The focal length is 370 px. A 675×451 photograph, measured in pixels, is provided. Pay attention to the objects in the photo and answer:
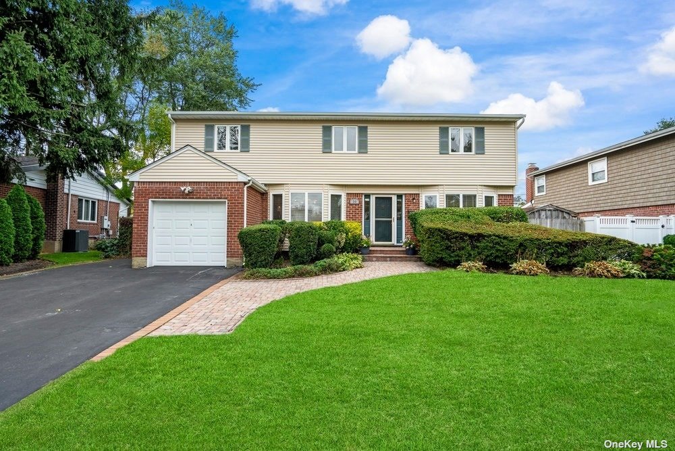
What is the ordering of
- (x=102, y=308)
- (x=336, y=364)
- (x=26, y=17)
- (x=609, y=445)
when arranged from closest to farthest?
1. (x=609, y=445)
2. (x=336, y=364)
3. (x=102, y=308)
4. (x=26, y=17)

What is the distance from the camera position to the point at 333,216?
597 inches

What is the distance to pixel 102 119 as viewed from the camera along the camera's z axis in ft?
56.7

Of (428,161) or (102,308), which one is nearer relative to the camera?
(102,308)

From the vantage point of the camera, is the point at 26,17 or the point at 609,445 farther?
the point at 26,17

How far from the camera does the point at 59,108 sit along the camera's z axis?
12.4 meters

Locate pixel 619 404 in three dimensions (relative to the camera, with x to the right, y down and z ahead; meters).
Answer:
(2.25, 1.43, 2.97)

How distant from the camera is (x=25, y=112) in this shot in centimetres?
1105

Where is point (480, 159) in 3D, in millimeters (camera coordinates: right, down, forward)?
(5788, -2669, 14984)

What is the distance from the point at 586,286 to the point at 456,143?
8.85m

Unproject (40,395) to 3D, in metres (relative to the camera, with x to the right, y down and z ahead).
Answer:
(-2.58, 1.47, 3.23)

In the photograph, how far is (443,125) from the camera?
15117mm

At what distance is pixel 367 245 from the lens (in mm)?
13094

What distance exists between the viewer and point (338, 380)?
3.39m

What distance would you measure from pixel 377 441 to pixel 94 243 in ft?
71.6

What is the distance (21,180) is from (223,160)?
7417mm

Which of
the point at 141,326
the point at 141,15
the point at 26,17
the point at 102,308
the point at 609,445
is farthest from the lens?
the point at 141,15

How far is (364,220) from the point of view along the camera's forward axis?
50.2ft

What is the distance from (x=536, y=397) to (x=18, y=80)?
44.8 feet

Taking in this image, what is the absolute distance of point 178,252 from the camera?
12086 millimetres

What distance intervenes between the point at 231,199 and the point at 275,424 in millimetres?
9984

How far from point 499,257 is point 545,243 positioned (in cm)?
120

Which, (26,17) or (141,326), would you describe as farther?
(26,17)
